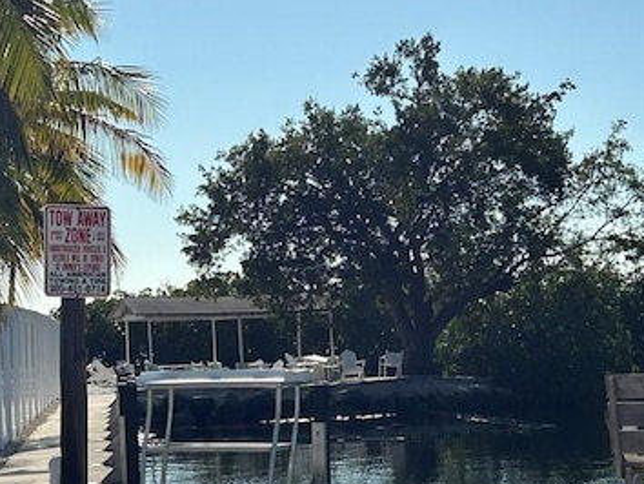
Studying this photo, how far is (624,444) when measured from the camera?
8165 millimetres

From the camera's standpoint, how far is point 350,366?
52.3 m

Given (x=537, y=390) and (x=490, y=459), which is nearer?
(x=490, y=459)

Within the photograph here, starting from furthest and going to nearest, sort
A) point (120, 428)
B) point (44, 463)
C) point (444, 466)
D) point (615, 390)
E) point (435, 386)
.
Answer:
point (435, 386) > point (444, 466) > point (44, 463) > point (120, 428) > point (615, 390)

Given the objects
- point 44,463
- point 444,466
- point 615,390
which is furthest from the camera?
point 444,466

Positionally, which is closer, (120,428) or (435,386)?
(120,428)

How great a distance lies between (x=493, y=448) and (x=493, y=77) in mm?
20160

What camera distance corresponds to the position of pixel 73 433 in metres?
9.84

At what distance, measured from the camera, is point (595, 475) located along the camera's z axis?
76.0 ft

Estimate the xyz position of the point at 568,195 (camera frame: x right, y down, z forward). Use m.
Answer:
(9.11, -1.71, 49.68)

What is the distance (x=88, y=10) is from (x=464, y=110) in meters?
30.7

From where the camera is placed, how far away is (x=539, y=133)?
1922 inches

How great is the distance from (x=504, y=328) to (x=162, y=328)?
69.6 feet

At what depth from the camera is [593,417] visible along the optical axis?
44.8 m

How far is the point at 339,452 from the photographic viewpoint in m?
33.8

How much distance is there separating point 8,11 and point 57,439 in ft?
34.9

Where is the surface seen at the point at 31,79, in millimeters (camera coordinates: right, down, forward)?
(-2789, -1567, 12643)

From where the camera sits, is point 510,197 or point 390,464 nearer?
point 390,464

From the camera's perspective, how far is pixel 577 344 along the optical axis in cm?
4967

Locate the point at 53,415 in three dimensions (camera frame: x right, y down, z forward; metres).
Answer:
(-6.17, 3.99, 30.02)

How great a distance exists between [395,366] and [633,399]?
4701 centimetres

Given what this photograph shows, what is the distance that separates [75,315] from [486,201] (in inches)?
1541

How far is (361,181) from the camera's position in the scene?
4832cm
